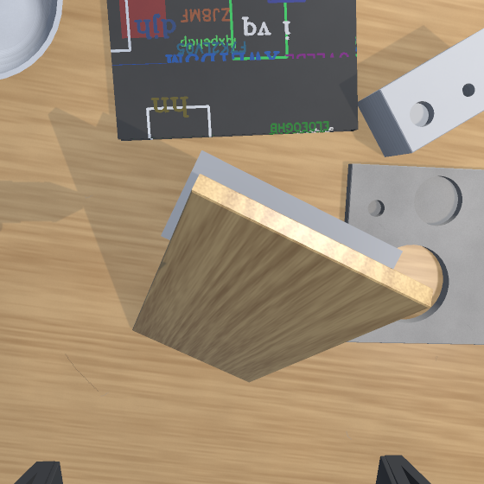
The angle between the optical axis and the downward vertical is 8°.
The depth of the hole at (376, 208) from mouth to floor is 0.7 cm.
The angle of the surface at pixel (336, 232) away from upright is 90°.
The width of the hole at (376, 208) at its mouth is 1.1 cm.
